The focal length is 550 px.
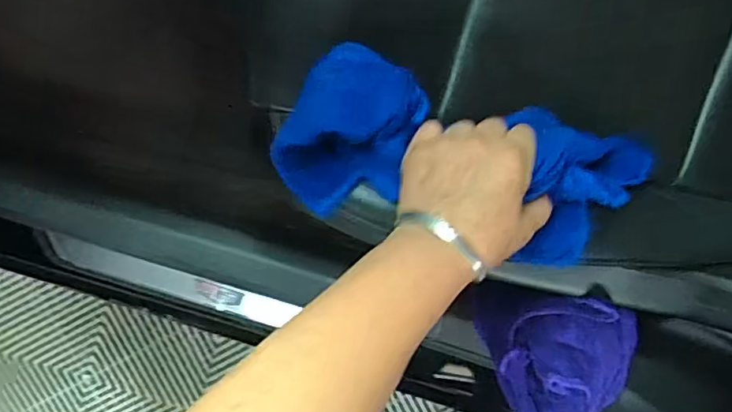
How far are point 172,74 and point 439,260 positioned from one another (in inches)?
21.45

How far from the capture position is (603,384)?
1.501 feet

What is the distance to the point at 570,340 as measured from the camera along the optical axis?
46.6cm

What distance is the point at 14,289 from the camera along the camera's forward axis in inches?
40.65

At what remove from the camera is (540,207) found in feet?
1.216

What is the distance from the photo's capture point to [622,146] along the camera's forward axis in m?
0.442

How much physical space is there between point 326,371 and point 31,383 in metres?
1.004

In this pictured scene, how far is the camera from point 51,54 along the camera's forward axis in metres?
0.669

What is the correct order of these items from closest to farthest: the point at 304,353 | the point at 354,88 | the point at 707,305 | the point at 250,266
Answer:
the point at 304,353 → the point at 354,88 → the point at 707,305 → the point at 250,266

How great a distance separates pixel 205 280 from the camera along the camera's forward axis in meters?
0.610

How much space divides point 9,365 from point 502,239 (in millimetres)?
1043

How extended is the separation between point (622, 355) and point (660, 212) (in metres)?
0.158

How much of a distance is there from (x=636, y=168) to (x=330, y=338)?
31.7 centimetres

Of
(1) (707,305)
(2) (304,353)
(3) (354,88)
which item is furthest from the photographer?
(1) (707,305)

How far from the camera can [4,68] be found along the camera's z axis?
2.105 ft

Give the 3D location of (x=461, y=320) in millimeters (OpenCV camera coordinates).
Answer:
(98, 114, 550)

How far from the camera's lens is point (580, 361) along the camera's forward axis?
0.455 meters

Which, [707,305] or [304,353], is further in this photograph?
[707,305]

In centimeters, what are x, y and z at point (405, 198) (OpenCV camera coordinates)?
(2.7, -0.5, 36.0)

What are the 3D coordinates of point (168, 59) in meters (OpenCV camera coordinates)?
(-0.247, -0.186, 0.728)

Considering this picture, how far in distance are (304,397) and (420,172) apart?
6.30 inches

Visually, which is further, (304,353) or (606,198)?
(606,198)
